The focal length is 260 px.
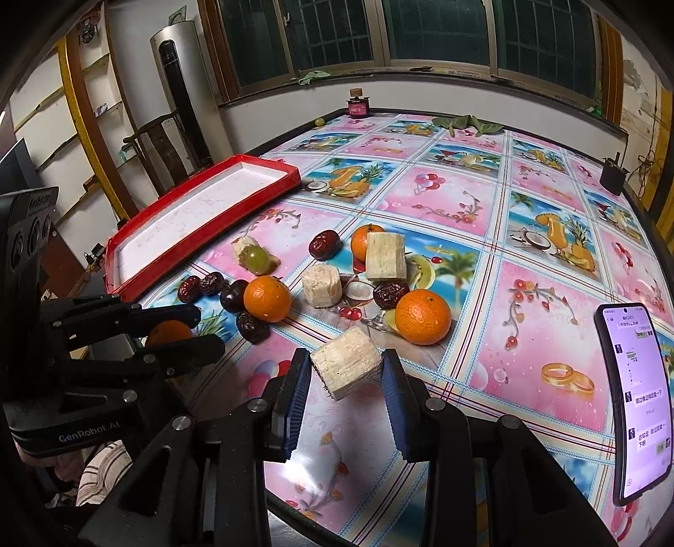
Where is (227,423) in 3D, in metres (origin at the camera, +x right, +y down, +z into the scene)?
(-0.037, 0.042, 0.068)

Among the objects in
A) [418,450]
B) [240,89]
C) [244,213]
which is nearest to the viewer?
[418,450]

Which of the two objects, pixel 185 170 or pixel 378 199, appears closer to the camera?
pixel 378 199

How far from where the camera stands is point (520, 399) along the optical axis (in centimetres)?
12.7

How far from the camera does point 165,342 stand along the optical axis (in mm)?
113

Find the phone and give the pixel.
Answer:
(635, 399)

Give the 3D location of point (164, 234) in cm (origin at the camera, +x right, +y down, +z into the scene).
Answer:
(-27.3, -8.3, 31.8)

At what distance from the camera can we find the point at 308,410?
5.79 inches

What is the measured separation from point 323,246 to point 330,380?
0.142m

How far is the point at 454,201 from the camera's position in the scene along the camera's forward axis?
272 mm

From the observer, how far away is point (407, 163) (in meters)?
0.353

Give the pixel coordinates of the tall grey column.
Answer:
(181, 84)

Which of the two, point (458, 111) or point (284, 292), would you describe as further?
point (458, 111)

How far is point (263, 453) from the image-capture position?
6.5 cm

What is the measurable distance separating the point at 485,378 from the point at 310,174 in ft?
1.180

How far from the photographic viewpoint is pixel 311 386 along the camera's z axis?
15.9 centimetres

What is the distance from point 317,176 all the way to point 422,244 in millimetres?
219

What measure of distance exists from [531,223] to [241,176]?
1.486 feet

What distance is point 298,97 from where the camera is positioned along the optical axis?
1340mm

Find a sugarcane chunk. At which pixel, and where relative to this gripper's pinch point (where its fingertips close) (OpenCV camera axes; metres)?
(346, 368), offset (0.000, -0.003, -0.021)
